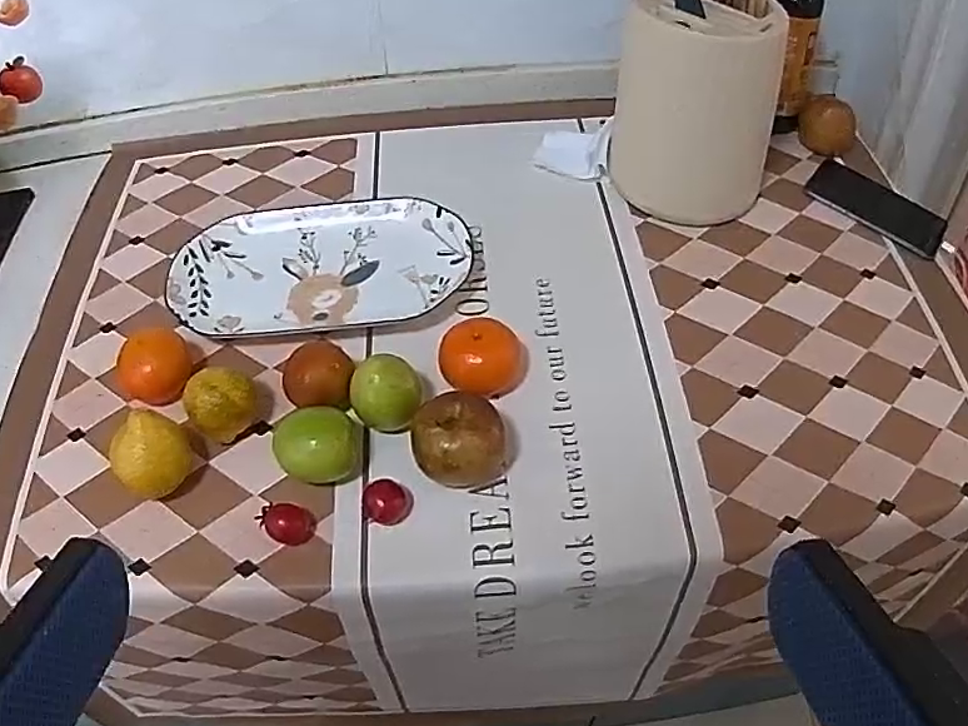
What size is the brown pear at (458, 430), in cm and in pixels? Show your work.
Real size ~ 6.9 cm
Edges: (451, 391), (470, 489)
Size in the image = sqrt((470 - 451)**2 + (489 - 391)**2) = 100 px
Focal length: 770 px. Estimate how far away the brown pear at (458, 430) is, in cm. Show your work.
Distance from the camera = focal length * real size / size in the image = 770 * 6.9 / 100 = 53.1 cm
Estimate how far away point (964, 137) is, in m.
0.71
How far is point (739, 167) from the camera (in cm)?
66.3
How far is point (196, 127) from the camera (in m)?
0.86
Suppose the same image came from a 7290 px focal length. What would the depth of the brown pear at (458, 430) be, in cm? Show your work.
Distance from the camera = focal length * real size / size in the image = 7290 * 6.9 / 100 = 503.0 cm
